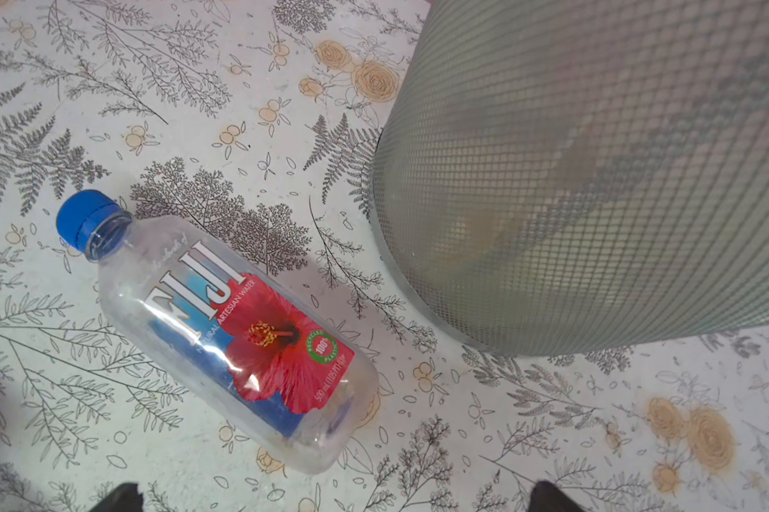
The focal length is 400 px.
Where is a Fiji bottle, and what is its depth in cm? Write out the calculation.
Location: (197, 308)
Edges: (65, 203), (352, 430)
Span in pixels = √((352 − 65)² + (430 − 203)²) = 366 px
Actual span ≈ 18.0 cm
Distance from the camera = focal length × actual span ÷ span in pixels = 400 × 18.0 ÷ 366 = 19.7 cm
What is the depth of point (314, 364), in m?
0.184
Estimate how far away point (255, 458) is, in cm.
22.8
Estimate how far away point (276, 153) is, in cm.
29.2
